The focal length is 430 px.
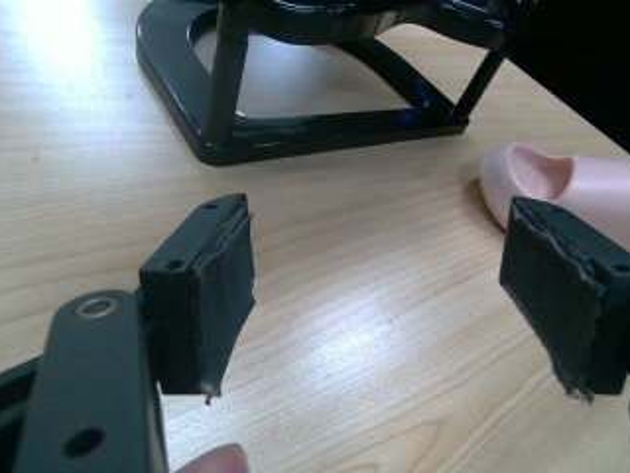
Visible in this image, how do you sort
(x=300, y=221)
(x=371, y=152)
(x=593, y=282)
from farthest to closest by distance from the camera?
(x=371, y=152) > (x=300, y=221) > (x=593, y=282)

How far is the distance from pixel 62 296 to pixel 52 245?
0.028 m

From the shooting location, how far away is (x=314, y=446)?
0.553 ft

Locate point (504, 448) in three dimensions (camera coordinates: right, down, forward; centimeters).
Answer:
(8.8, 9.8, 19.0)

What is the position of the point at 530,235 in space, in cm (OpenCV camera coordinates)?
(4.9, 0.0, 9.3)

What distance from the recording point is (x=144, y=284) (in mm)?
76

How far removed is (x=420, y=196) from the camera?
0.308 meters

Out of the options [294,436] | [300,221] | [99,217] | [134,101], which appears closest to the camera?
[294,436]

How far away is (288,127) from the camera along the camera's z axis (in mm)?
297

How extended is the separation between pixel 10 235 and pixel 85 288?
42mm

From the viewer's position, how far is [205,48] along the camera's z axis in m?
0.355

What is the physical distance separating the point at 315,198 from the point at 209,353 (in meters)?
0.195

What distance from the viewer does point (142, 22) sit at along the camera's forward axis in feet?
1.078

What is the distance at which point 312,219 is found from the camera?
25.6 cm

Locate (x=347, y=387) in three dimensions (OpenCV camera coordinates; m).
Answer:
(0.015, 0.067, 0.189)

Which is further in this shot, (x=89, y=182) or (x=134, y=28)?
(x=134, y=28)

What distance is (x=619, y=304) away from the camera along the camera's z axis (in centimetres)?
7.0

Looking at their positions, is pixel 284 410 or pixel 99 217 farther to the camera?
pixel 99 217

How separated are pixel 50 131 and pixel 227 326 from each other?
213 millimetres

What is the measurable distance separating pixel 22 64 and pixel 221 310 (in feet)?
0.906

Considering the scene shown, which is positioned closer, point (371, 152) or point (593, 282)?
point (593, 282)

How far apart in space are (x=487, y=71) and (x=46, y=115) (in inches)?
12.93

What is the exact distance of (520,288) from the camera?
0.100 meters
